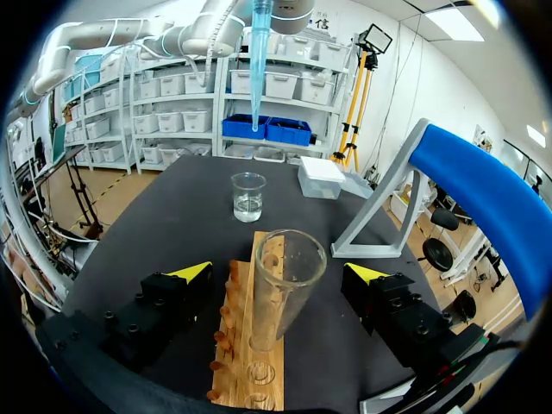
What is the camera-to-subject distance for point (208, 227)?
335 millimetres

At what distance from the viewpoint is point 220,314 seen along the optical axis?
0.661ft

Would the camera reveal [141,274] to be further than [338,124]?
No

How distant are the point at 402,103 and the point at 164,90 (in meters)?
2.981

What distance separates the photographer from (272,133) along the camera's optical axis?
158.8 cm

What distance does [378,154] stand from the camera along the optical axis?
7.265 ft

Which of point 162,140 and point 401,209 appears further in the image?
point 162,140

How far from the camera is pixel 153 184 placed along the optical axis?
1.395ft

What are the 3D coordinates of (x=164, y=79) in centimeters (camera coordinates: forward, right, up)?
(130.6, -122.2, 129.0)

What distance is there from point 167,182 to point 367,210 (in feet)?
1.618

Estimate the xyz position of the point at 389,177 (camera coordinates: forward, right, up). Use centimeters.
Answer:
(23.0, 16.0, 3.6)

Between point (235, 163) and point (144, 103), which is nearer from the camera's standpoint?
point (235, 163)

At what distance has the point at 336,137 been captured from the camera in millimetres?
1637

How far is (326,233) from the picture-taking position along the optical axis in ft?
1.207

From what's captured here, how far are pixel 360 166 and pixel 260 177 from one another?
239.3cm

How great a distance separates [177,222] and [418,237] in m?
2.216

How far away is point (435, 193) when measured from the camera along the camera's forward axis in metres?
2.092
